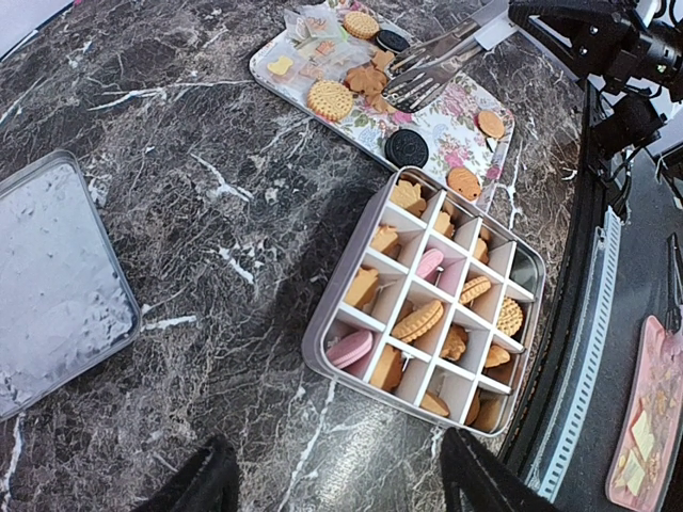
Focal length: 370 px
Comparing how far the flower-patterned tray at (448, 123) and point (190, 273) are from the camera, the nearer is point (190, 273).
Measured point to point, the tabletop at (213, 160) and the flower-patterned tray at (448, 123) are 27.3 cm apart.
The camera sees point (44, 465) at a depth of 19.6 cm.
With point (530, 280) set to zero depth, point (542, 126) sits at 14.6 cm.
